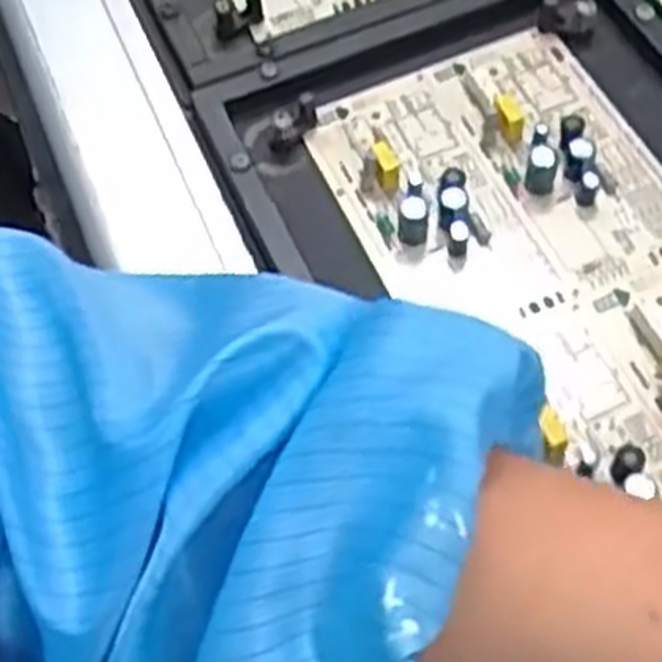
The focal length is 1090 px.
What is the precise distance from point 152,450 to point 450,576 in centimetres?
6.5

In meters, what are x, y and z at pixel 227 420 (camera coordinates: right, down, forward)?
(-0.022, 0.019, 0.232)

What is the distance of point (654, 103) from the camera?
1.289 feet

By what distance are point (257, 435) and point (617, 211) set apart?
0.192 m

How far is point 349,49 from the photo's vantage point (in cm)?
40.8

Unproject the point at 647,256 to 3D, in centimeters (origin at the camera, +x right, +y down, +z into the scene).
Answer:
(10.4, -2.5, 36.1)

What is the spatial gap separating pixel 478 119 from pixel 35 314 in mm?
196

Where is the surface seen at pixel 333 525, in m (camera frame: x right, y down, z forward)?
(0.000, 0.038, 0.218)

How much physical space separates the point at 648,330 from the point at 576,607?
0.154m

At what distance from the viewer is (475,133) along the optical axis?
0.391 meters

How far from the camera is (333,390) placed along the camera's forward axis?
226 mm

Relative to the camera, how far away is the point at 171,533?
225mm

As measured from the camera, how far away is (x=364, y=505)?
216 millimetres

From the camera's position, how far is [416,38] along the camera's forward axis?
409mm

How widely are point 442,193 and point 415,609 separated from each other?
0.638 ft

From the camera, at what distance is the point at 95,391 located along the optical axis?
0.781ft

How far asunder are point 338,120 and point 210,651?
0.228 m

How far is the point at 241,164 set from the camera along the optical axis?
0.375 metres
